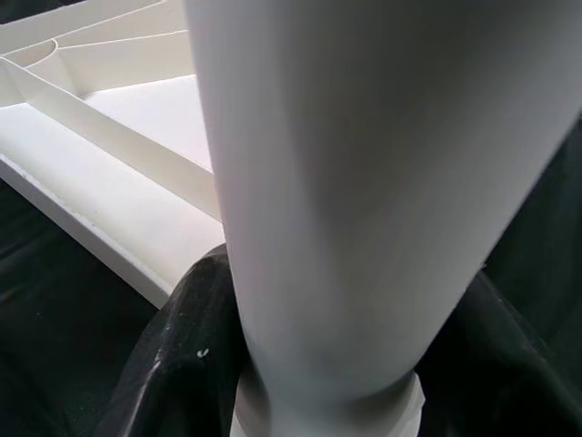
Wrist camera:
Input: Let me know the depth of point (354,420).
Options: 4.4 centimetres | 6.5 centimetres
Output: 6.5 centimetres
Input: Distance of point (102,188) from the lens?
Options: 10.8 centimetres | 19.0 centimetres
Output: 19.0 centimetres
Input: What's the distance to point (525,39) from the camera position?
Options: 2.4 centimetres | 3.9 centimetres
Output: 3.9 centimetres
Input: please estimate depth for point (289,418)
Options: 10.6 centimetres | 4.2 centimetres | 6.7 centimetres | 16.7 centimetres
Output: 6.7 centimetres
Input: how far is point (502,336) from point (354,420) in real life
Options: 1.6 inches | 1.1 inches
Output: 1.1 inches
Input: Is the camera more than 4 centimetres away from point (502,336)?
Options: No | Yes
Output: Yes
